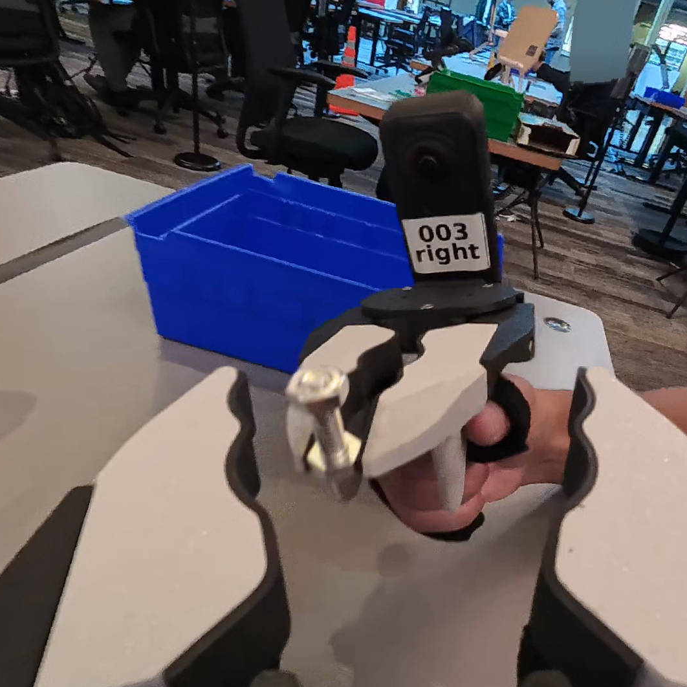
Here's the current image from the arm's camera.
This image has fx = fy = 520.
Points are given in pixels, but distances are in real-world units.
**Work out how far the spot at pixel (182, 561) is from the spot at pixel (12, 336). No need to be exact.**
44 cm.

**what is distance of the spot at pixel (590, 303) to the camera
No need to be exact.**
254 cm.

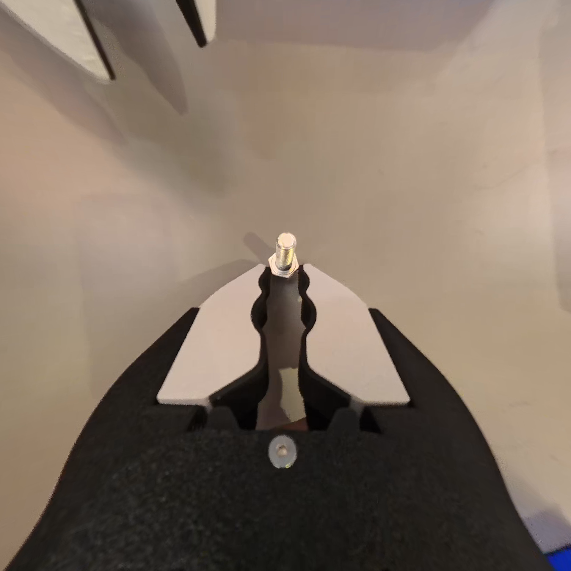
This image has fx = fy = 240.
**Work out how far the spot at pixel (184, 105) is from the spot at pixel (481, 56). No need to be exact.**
22 cm.

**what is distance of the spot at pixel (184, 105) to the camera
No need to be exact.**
15 cm.

